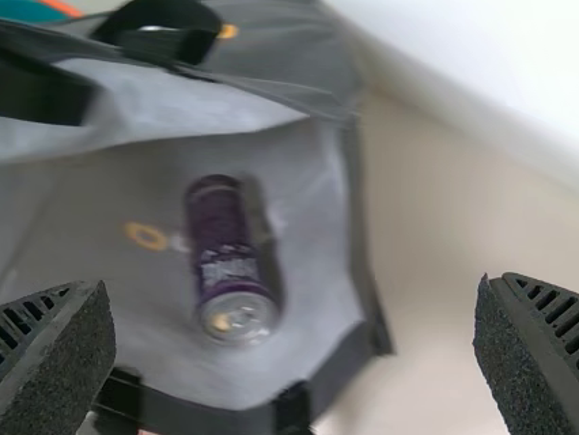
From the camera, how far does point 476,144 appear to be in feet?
1.683

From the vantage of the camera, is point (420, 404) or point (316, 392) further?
point (420, 404)

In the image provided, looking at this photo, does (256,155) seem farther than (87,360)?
Yes

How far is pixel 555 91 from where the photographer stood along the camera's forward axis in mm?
410

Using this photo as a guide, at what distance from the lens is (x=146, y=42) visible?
0.260m

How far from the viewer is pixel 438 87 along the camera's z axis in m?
0.507

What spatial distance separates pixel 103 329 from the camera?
113mm

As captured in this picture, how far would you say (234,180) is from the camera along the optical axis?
1.549 ft

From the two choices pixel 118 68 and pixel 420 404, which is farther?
pixel 420 404

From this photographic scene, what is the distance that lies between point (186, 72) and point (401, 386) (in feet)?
0.880

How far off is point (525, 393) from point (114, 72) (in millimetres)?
251

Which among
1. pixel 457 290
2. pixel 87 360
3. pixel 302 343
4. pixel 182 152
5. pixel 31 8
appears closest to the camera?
pixel 87 360

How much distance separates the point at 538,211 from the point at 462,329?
0.135 metres

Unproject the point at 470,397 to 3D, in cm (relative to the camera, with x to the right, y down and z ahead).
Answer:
(13.3, 13.2, 37.5)

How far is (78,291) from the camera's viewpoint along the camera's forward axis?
10.9 cm

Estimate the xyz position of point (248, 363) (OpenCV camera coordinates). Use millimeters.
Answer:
(-28, 101, 367)

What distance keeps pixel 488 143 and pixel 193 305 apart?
31.3 centimetres

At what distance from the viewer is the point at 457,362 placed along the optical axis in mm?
392

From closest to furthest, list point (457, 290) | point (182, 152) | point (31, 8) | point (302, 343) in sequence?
1. point (302, 343)
2. point (457, 290)
3. point (182, 152)
4. point (31, 8)

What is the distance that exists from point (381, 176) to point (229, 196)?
0.154 meters

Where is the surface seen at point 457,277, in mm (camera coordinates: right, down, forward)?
(140, 50, 434)

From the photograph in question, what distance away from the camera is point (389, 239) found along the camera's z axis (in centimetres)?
47.0

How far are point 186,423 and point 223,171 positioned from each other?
0.772ft
